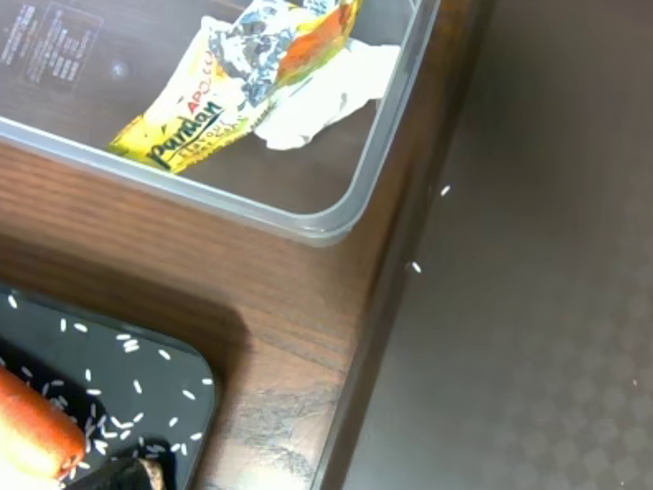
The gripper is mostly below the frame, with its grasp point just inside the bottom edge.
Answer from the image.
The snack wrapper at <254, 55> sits 25 centimetres from the camera.
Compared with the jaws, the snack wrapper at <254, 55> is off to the left.
